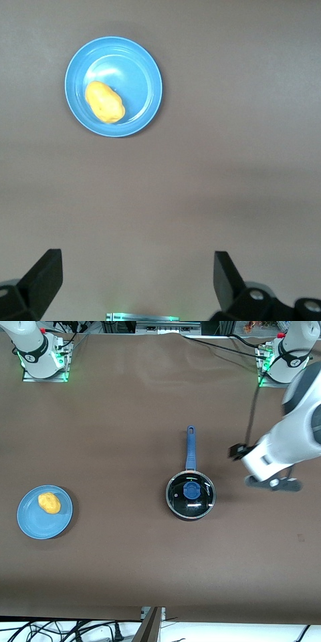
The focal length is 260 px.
Tell me whether pixel [104, 306] is closer to the camera than the plate at [140, 78]. Reply YES or NO. NO
Guess how far the potato at [105, 102] is from the lens. I need it in cm. 50.6
From the plate at [140, 78], how far is the potato at [105, 102]? I need it in cm. 9.6
